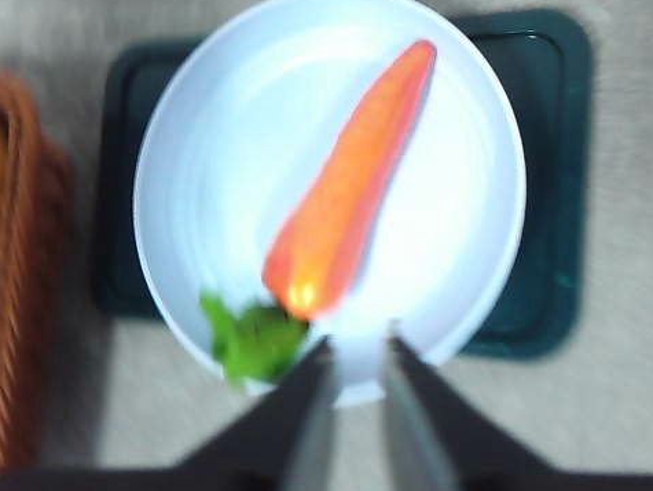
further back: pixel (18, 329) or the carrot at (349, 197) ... Pixel (18, 329).
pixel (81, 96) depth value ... 38.5 centimetres.
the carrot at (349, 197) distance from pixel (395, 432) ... 17.3 centimetres.
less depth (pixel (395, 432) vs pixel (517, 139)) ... Pixel (395, 432).
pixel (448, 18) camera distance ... 29.5 centimetres.
